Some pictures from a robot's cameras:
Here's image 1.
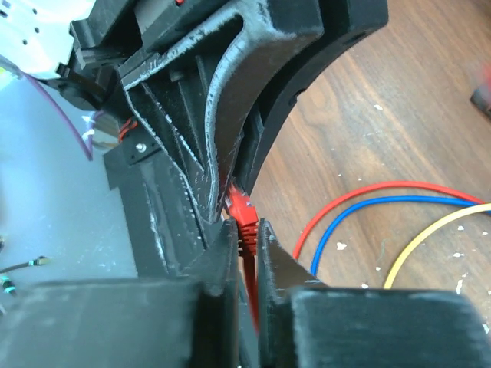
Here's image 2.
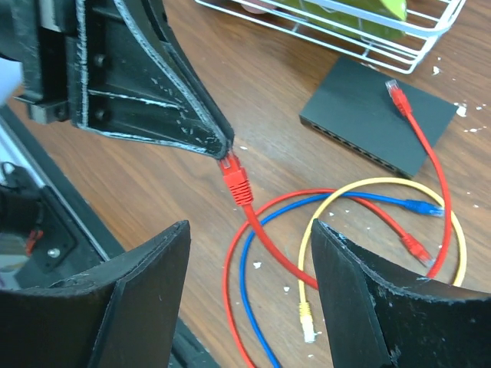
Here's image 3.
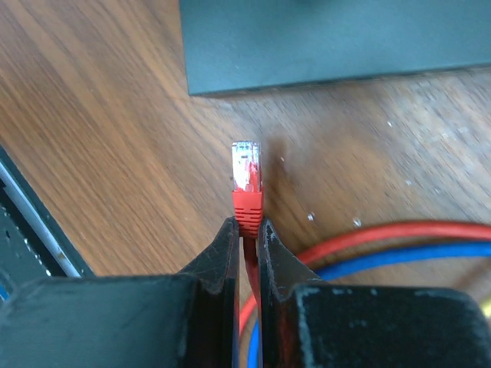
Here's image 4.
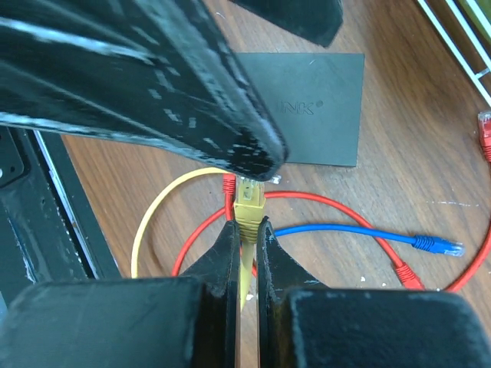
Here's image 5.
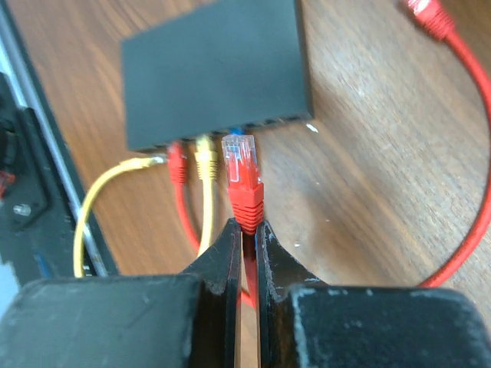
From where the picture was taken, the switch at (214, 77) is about 22.2 centimetres away.
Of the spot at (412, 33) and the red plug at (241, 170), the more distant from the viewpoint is the spot at (412, 33).
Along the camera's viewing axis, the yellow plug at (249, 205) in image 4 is 13.2 centimetres out.
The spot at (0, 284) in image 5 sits 36.5 centimetres from the camera.
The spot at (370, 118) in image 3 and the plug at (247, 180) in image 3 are 6.1 centimetres apart.
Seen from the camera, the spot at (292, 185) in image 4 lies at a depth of 29.8 centimetres.
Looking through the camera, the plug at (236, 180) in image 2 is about 18.6 centimetres away.
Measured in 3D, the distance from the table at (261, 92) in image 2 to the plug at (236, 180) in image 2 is 29.4 centimetres.
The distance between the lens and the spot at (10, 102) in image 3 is 20.3 centimetres.
